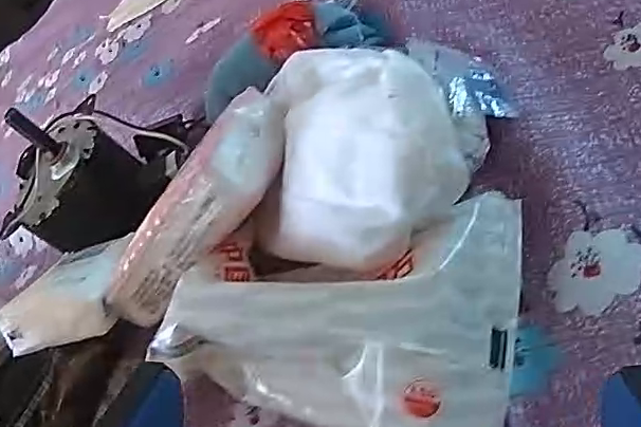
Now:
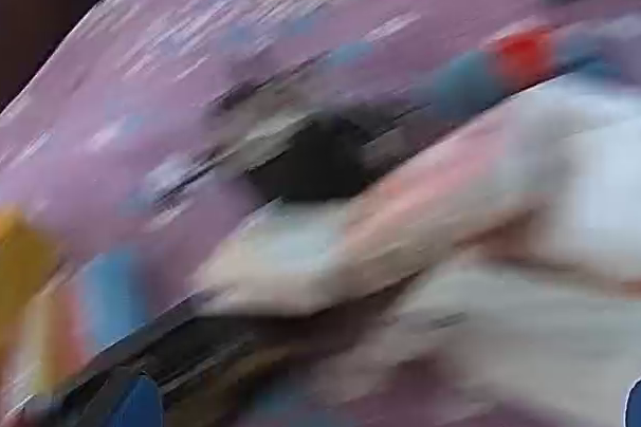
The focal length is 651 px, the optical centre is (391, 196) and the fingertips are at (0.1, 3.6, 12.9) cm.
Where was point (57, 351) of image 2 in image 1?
out of view
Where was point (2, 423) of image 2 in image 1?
out of view
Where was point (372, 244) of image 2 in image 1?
[132, 276]
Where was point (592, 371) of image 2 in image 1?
[356, 371]
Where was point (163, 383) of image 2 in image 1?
out of view
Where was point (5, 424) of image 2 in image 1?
out of view
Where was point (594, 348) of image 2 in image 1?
[351, 344]
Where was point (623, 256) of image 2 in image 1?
[346, 235]
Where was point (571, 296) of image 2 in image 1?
[314, 291]
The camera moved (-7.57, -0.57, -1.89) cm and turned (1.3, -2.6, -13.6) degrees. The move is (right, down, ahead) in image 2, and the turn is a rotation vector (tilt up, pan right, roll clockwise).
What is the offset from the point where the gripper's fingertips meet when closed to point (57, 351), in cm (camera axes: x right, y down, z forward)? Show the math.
Same point in image 1: out of view, so can't triangulate
Depth by eye ≈ 28.8 cm
Right of the camera ≈ -16.7 cm
Down from the camera ≈ 7.8 cm
Offset = (right, down, depth) - fingertips = (-16.7, 7.8, 28.8) - (0.1, 3.6, 12.9) = (-16.8, 4.2, 15.9) cm
Between the fingers? no
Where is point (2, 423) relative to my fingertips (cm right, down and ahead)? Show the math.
Same point in image 1: out of view, so can't triangulate
Depth by eye ≈ 27.4 cm
Right of the camera ≈ -19.8 cm
Down from the camera ≈ 11.6 cm
Offset = (right, down, depth) - fingertips = (-19.8, 11.6, 27.4) - (0.1, 3.6, 12.9) = (-19.9, 8.0, 14.5) cm
Between the fingers? no
